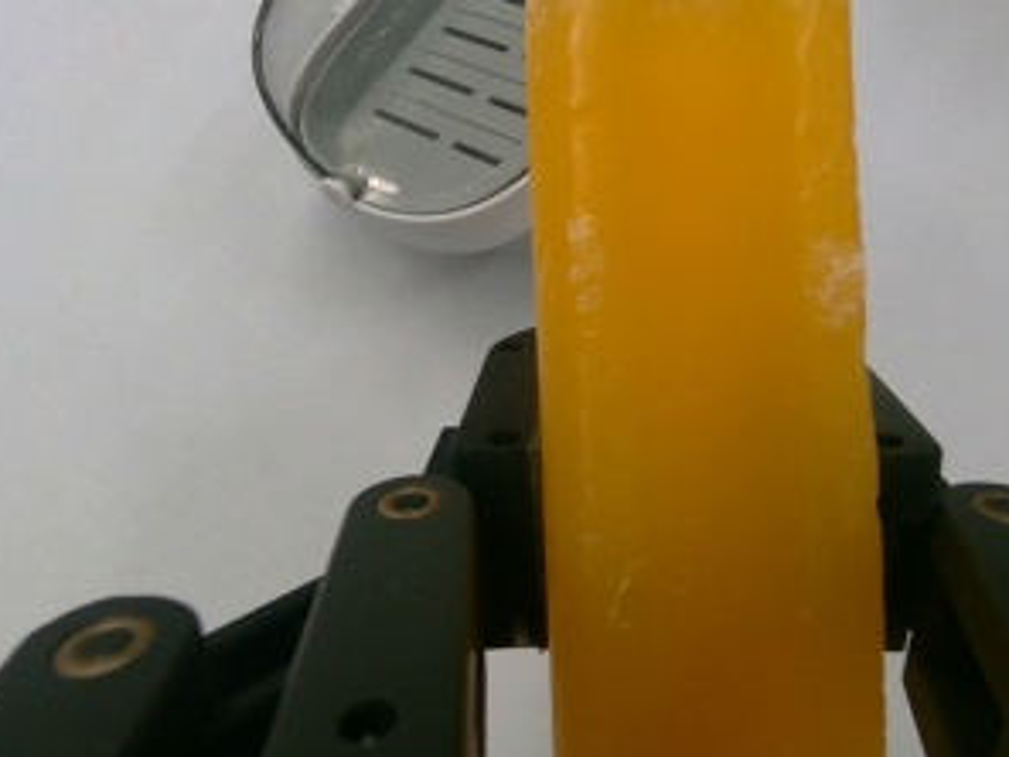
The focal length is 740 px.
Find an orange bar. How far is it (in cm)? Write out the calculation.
Location: (710, 458)
Opposite edges: (544, 414), (868, 402)
Apparent size = √((868 - 544)² + (414 - 402)²) = 324 px
Physical size ≈ 3.4 cm
Distance from the camera = focal length × physical size / apparent size = 740 × 3.4 / 324 = 7.8 cm
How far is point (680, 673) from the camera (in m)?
0.073
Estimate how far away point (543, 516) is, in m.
0.082
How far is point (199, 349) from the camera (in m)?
0.223
